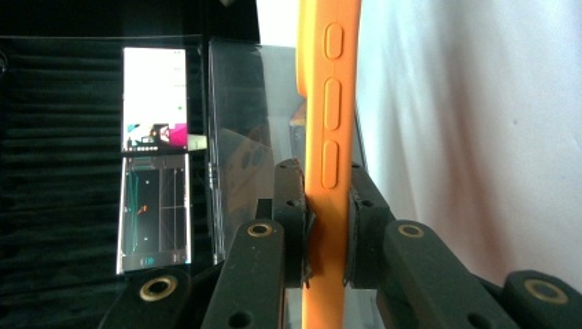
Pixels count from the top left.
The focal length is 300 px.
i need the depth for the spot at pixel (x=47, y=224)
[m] 1.682 meters.
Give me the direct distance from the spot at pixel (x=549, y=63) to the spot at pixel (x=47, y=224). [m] 2.195 meters.
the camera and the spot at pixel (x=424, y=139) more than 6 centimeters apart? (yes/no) Yes.
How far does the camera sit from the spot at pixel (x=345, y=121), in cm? 7.9 centimeters.
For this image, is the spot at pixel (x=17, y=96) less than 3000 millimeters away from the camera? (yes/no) Yes.
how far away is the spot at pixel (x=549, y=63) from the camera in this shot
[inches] 3.8 inches.
